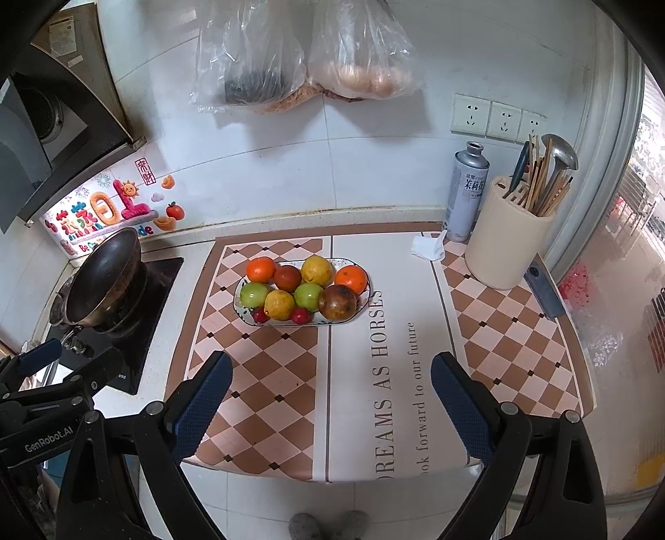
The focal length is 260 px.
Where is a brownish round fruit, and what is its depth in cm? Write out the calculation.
Location: (337, 302)
Edge pixels: (318, 303), (359, 303)
Size in pixels = 359 - 318 = 41 px
True size ≈ 7.0 cm
Depth = focal length · true size / size in pixels = 260 · 7.0 / 41 = 44.4 cm
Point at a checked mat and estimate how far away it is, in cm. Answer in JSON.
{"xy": [266, 374], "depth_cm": 43.4}
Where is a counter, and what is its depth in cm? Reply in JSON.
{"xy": [200, 258], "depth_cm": 65.0}
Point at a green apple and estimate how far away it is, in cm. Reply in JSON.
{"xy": [254, 294], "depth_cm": 48.1}
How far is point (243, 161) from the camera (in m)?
0.52
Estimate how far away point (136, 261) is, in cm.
48.6
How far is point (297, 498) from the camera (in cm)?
82.5
